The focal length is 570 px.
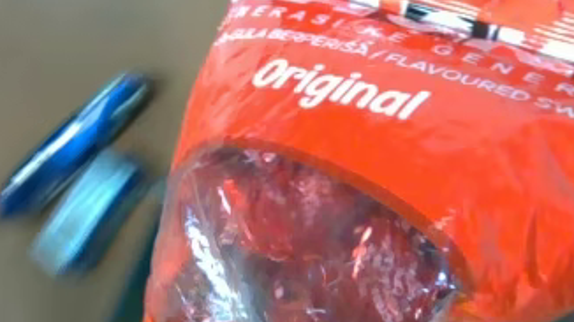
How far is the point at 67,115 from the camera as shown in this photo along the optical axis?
1.510 ft

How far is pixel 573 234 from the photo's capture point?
8.8 centimetres

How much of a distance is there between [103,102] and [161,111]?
4.0 cm

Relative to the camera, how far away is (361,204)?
0.305ft

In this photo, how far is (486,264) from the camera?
3.40 inches

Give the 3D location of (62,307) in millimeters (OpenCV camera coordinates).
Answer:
(-151, 99, 387)

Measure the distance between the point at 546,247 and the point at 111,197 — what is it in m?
0.327

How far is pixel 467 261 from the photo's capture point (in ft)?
0.283

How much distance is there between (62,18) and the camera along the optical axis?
512 mm

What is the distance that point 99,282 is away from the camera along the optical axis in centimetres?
38.3

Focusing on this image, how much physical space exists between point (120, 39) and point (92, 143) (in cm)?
10.1

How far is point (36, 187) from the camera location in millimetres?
411

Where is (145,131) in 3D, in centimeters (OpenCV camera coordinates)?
(-10.1, -2.1, 41.9)

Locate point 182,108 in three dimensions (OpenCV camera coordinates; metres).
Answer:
(-0.073, -0.037, 0.414)

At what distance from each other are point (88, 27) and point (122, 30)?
1.47 inches

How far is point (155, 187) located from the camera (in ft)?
1.294
